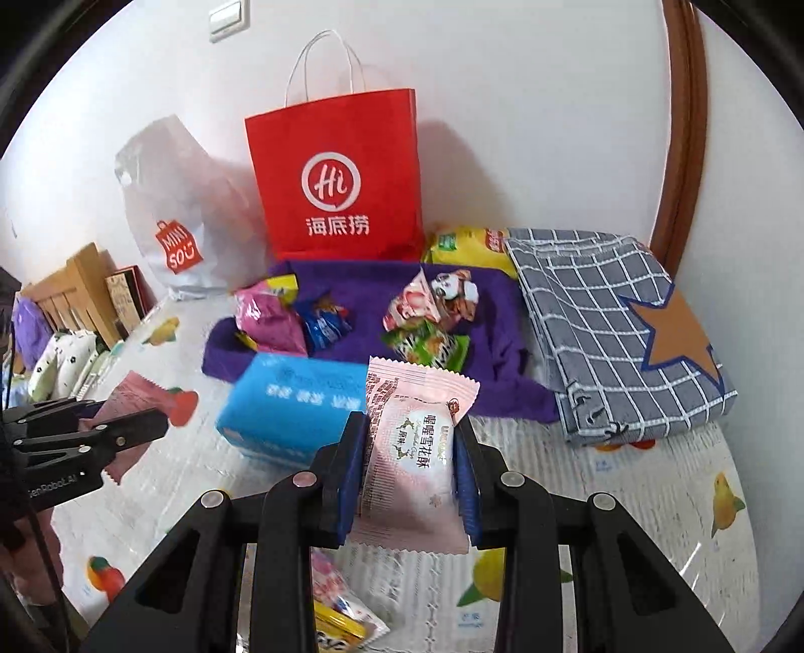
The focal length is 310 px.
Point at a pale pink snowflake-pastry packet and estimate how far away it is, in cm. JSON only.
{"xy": [414, 404], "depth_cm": 11.8}
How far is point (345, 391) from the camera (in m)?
0.222
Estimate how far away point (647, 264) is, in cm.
34.4
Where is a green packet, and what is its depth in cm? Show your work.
Location: (425, 345)
Opposite edges: (383, 334), (467, 351)
Span in the image = √((467 − 383)² + (351 − 334)²) = 86 px
Real span ≈ 8.6 cm
Distance = focal length × real span / span in the image = 310 × 8.6 / 86 = 31.0 cm
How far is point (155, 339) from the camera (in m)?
0.376
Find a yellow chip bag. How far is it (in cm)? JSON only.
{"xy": [465, 245], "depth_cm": 43.0}
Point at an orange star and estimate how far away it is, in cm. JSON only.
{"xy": [671, 329], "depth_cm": 29.1}
